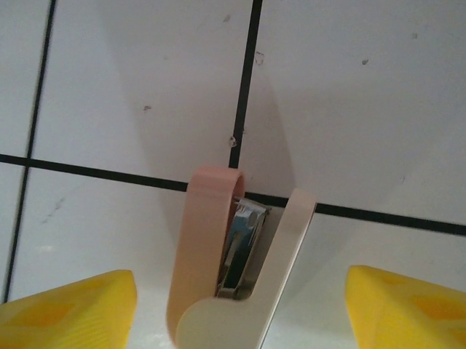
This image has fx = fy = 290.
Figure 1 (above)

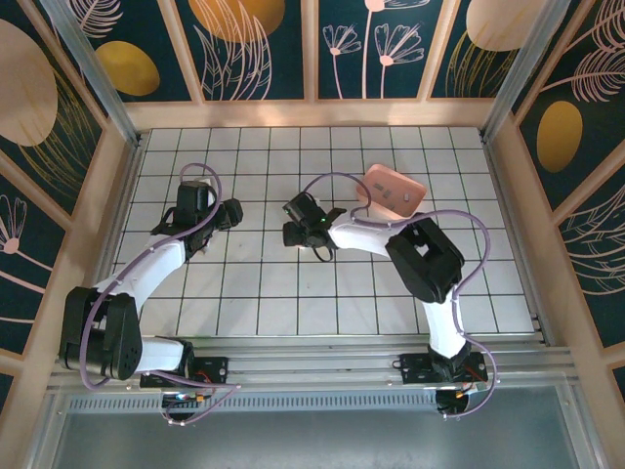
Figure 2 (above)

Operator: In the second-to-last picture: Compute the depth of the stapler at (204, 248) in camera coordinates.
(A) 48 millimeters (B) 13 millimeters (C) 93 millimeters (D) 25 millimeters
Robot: (C)
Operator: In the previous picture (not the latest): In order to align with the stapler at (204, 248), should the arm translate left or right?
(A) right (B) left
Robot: (B)
